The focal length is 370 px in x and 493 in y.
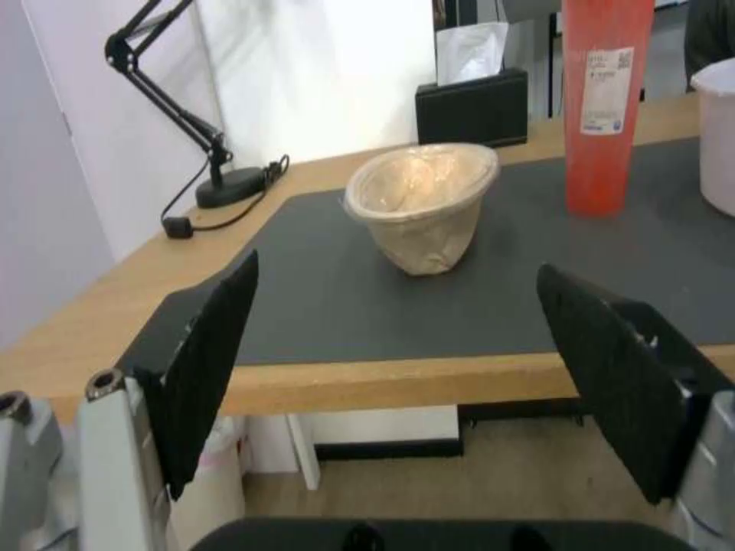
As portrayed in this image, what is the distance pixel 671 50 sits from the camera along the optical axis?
224.6cm

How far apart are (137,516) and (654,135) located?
73.7 cm

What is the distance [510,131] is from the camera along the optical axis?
680 mm

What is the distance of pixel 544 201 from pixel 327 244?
27.2 cm

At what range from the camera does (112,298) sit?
48.0 centimetres

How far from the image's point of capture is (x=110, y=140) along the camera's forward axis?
932 mm

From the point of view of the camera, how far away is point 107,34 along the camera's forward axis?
0.851m

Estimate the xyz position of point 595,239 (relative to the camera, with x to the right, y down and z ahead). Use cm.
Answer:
(22.5, -2.9, 36.5)

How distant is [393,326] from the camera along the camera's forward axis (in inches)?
12.62

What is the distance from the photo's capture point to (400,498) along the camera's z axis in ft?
3.697

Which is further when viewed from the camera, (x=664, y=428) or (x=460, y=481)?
(x=460, y=481)

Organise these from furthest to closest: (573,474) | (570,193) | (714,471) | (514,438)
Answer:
(514,438)
(573,474)
(570,193)
(714,471)

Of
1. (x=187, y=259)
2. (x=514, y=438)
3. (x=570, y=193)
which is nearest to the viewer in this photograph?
(x=570, y=193)

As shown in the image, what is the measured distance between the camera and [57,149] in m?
0.906

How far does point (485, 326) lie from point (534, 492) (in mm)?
965

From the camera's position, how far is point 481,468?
3.768 feet

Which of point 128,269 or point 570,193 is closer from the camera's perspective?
point 570,193

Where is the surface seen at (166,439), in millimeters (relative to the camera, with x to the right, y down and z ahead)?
(-43, 26, 80)

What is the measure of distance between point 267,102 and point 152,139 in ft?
0.993

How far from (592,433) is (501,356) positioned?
1.140 metres

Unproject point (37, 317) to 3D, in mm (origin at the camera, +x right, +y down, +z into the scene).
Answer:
(-733, 67, 821)

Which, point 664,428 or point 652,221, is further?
point 652,221

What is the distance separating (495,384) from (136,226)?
40.89 inches
